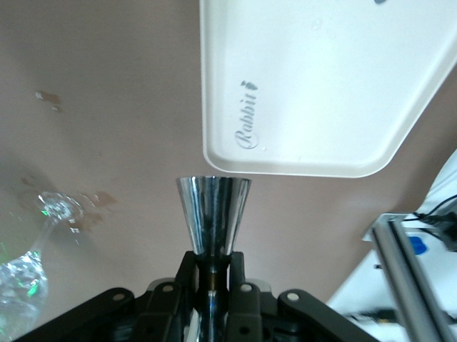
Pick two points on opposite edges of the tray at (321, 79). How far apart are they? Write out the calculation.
Actual size ≈ 23.0 cm
Edge pixels: (201, 89), (438, 89)
Apparent size = 438 - 201 = 237 px
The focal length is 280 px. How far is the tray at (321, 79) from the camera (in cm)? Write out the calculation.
Depth = focal length · actual size / apparent size = 280 · 23.0 / 237 = 27.2 cm
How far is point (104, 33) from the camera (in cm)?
24.0
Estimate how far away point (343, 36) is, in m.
0.237
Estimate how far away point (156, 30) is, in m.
0.237
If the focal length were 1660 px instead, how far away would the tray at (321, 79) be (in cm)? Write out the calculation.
Depth = focal length · actual size / apparent size = 1660 · 23.0 / 237 = 161.1 cm
